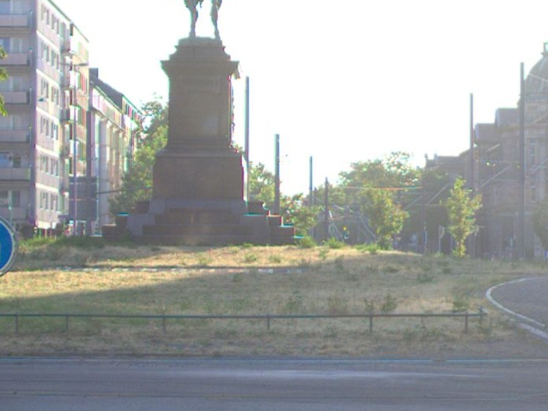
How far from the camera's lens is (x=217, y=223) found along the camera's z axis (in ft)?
251

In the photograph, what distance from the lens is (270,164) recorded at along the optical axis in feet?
258

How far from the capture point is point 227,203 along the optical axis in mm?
77487

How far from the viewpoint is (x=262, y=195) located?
78333 mm

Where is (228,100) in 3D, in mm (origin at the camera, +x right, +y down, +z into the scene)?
(-1308, -2993, 78903)

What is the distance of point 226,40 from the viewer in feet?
260

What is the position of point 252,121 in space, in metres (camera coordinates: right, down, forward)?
(-0.62, -2.40, 78.97)

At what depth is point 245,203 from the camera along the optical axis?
3083 inches

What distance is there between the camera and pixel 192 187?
7851 centimetres

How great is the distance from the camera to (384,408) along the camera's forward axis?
1001 inches

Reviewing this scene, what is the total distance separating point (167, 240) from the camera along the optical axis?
7673 cm
